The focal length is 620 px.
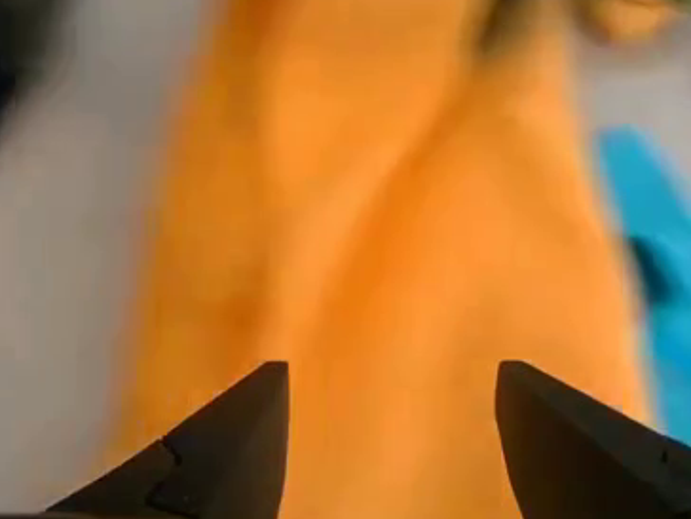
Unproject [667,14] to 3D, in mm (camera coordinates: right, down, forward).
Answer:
(185, -141, 356)

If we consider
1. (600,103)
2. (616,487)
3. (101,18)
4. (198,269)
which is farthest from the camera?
(600,103)

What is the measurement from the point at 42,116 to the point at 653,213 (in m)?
0.222

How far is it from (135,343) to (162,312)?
0.41 inches

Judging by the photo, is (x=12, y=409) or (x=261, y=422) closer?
(x=261, y=422)

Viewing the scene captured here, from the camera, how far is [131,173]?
186mm

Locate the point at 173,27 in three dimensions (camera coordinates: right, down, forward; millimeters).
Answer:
(-61, -82, 220)

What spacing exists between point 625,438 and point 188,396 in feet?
0.347

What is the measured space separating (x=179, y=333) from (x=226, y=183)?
0.045 meters

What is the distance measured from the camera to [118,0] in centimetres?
21.6

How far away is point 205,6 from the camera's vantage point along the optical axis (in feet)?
0.755

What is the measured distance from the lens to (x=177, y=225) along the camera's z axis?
17.7cm

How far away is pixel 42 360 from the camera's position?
0.500 feet

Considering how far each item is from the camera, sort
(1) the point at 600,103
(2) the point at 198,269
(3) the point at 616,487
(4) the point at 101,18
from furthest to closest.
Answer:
(1) the point at 600,103 > (4) the point at 101,18 > (2) the point at 198,269 > (3) the point at 616,487

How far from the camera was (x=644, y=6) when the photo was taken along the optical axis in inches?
13.07

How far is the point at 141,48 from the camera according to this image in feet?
0.688

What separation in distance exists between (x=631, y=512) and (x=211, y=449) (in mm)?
48

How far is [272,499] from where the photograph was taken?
0.088 m

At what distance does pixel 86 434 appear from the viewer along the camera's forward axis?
14.8 centimetres

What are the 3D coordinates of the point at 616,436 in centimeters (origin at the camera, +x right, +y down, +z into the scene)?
(3.4, 2.2, 7.5)

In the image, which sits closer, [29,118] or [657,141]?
[29,118]

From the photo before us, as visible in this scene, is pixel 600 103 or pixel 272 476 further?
pixel 600 103
